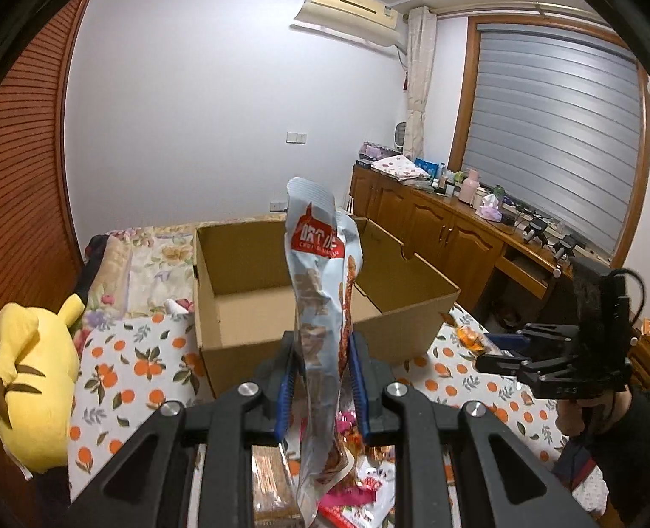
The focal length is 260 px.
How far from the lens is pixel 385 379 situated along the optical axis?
0.279ft

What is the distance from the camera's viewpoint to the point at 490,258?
4.076 feet

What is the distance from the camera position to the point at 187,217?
73.95 inches

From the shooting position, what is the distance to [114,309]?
58.3cm

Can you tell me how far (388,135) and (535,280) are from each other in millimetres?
1903

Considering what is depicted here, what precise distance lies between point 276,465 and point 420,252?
1.740m

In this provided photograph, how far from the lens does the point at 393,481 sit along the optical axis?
18.1 centimetres

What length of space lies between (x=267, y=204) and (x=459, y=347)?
79.62 inches

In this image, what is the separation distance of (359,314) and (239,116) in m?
1.854

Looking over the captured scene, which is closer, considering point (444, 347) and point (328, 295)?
point (328, 295)

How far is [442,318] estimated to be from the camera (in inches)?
12.66

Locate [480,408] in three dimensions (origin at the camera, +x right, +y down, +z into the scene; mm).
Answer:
(48, 44, 61)

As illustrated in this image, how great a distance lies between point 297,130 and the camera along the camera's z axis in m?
1.926

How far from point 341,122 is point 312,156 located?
40.7cm

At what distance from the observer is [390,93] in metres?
2.045

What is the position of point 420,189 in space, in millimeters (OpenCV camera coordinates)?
(672, -527, 1705)

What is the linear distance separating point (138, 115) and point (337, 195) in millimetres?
1887

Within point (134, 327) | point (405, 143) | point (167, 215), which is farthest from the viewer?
point (405, 143)

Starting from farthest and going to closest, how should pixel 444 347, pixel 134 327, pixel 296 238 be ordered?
pixel 444 347, pixel 134 327, pixel 296 238

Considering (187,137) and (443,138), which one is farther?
(443,138)

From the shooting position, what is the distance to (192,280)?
2.895 ft

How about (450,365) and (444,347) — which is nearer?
(450,365)

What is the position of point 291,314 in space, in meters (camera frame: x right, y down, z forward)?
(-0.053, 0.079, 0.406)
